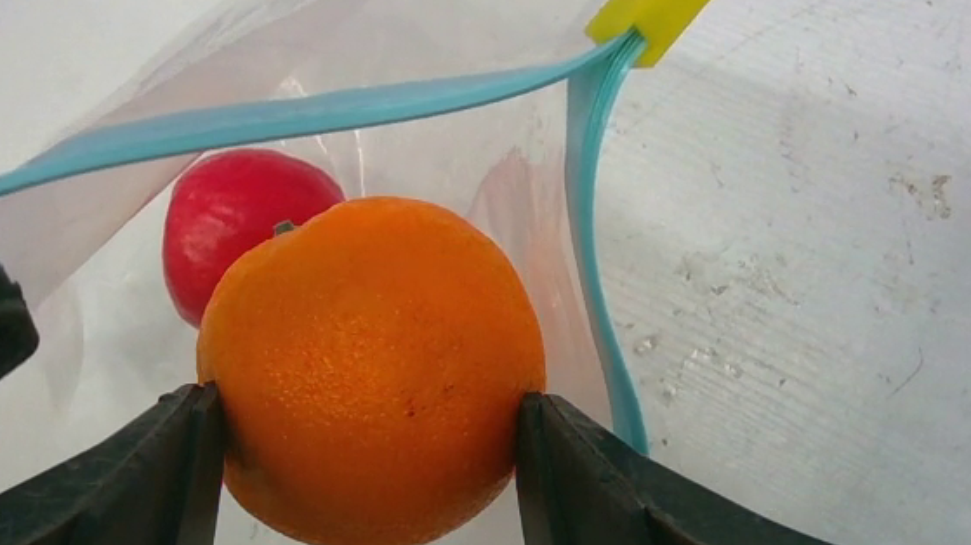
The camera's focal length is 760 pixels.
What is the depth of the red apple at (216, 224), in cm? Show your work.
Physical span ≈ 6.3 cm
Edges: (163, 271), (295, 158)
Span in the image = √((295 − 163)² + (271 − 158)²) = 174 px
Depth = focal length × physical span / span in the image = 760 × 6.3 / 174 = 27.5 cm
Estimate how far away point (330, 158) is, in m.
0.341
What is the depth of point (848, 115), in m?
0.266
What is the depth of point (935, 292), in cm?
24.8
